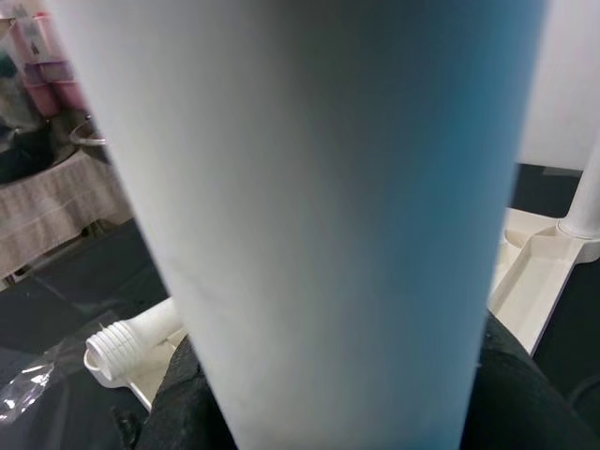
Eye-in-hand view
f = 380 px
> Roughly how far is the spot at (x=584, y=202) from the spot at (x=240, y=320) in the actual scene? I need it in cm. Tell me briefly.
The distance separating the spot at (x=584, y=202) and the spot at (x=240, y=320) is roughly 52.8 cm.
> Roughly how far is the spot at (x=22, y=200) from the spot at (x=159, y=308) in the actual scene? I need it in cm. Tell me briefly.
The distance separating the spot at (x=22, y=200) and the spot at (x=159, y=308) is roughly 91.2 cm.
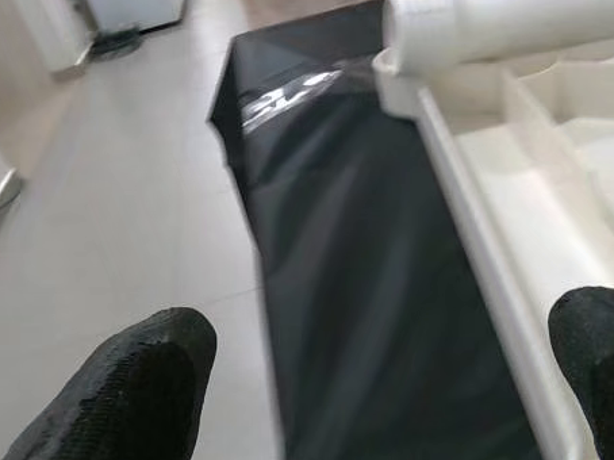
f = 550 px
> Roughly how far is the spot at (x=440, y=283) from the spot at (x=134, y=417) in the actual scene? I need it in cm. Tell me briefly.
The distance separating the spot at (x=440, y=283) and the spot at (x=134, y=417) is roughly 18.7 cm.
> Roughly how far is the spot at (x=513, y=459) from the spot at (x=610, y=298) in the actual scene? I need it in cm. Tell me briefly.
The distance separating the spot at (x=513, y=459) and the spot at (x=610, y=298) is roughly 10.7 cm.
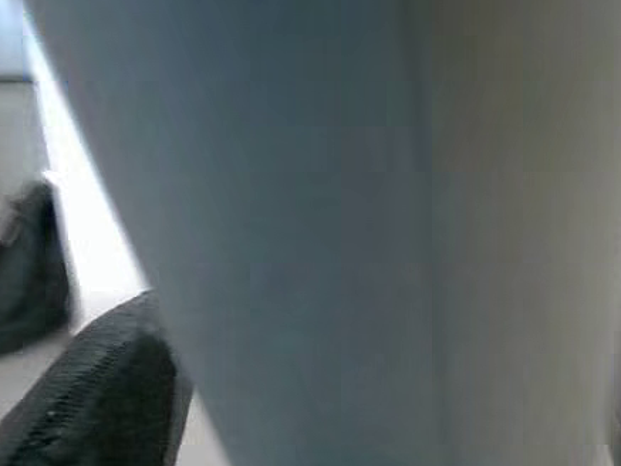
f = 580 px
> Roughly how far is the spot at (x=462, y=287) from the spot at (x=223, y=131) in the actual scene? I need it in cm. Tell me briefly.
The distance separating the spot at (x=462, y=287) and the spot at (x=223, y=131) is roughly 2.3 cm.
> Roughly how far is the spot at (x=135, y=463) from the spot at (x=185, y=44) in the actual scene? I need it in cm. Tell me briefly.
The distance separating the spot at (x=135, y=463) and the spot at (x=185, y=44) is roughly 5.5 cm.
